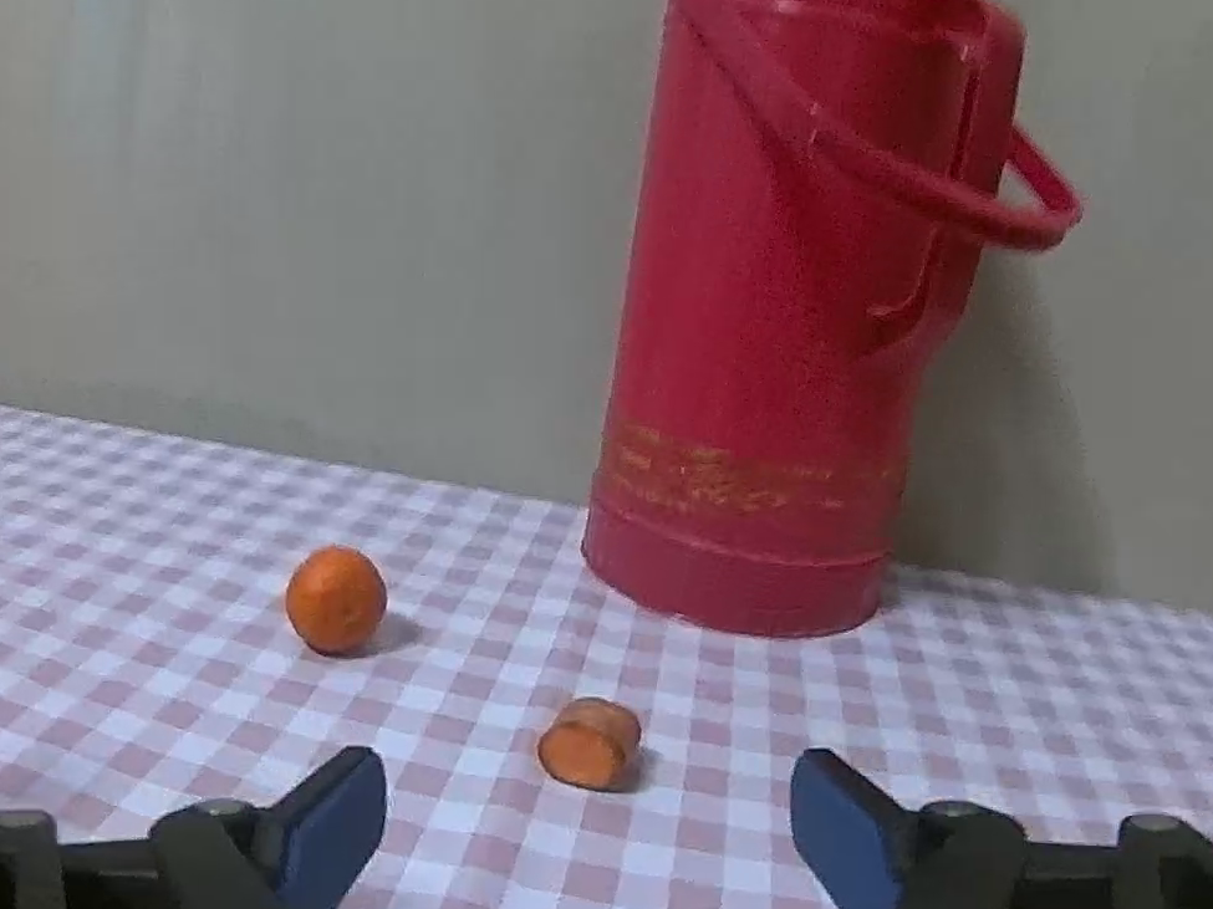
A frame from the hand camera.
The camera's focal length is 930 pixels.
Turn the image a quarter turn counterclockwise. Which of the tall red thermos flask or the smaller brownish-orange fruit at (335, 602) would then be further right? Answer in JSON.
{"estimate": "the smaller brownish-orange fruit"}
In a horizontally flipped copy of this photo, is the smaller brownish-orange fruit at (335, 602) to the left or right of the tall red thermos flask? Answer in JSON.
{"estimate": "right"}
Which direction, left or right, would the smaller brownish-orange fruit at (335, 602) need to go to end up on the other side of the tall red thermos flask as seen by the camera? Answer in JSON.
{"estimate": "right"}
